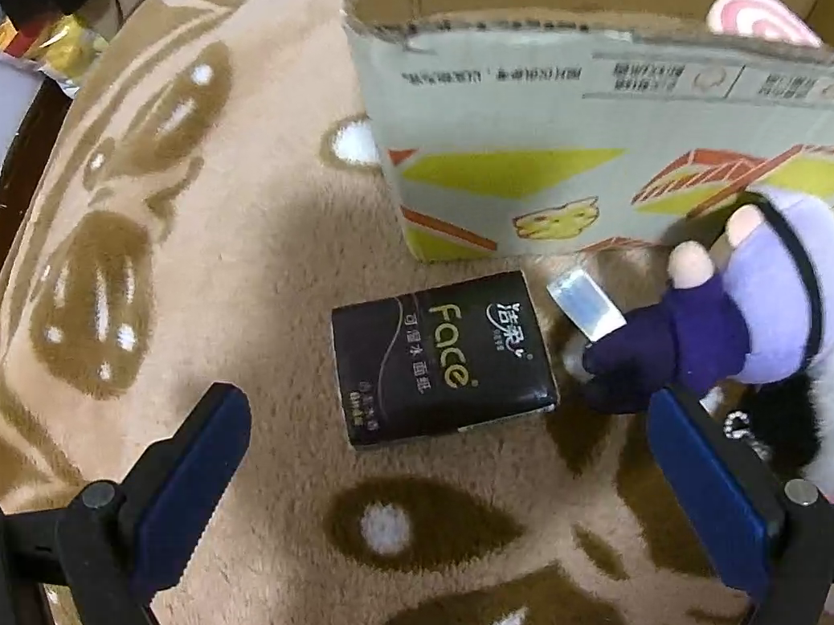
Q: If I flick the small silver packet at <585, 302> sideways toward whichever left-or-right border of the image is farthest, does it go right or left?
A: Left.
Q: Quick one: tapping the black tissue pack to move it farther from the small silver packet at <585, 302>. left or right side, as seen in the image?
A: Right.
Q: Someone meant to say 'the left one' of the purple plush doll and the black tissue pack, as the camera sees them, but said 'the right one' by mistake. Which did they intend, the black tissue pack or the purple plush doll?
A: The black tissue pack.
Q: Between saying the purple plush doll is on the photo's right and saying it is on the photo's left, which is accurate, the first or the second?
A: The first.
